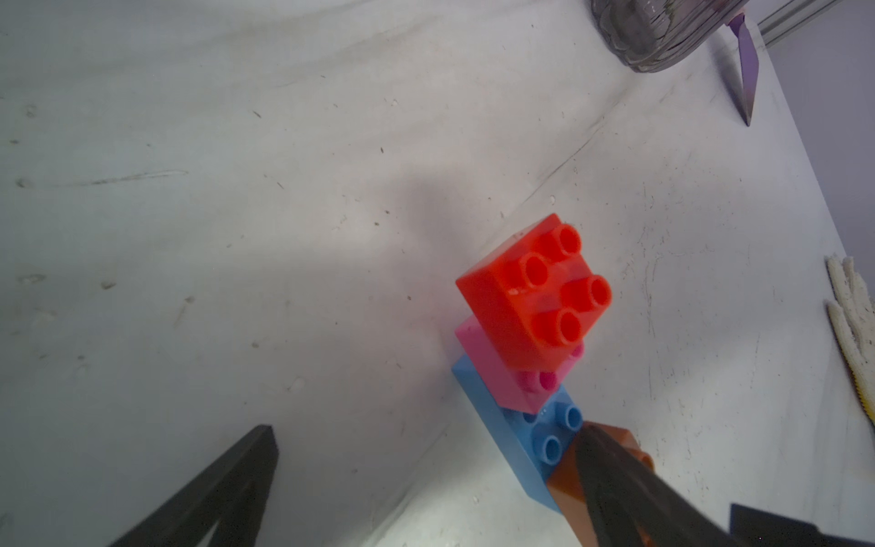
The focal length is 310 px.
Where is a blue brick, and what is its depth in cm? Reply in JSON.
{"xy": [533, 439], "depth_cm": 11.7}
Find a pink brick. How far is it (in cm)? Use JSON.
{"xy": [521, 390], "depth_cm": 9.7}
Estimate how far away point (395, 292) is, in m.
0.127
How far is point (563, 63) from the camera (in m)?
0.217
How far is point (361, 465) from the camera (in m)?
0.108
